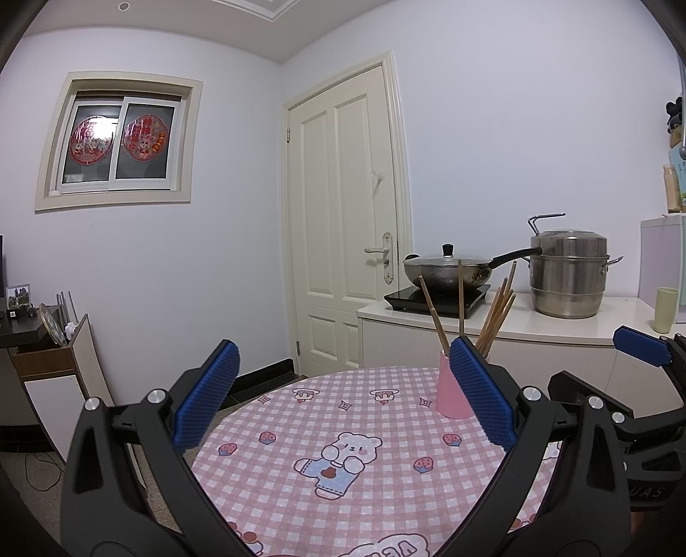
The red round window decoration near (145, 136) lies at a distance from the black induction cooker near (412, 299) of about 1.729 m.
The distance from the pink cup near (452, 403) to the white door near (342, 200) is 1.272 m.
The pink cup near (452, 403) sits 0.352 m from the camera.
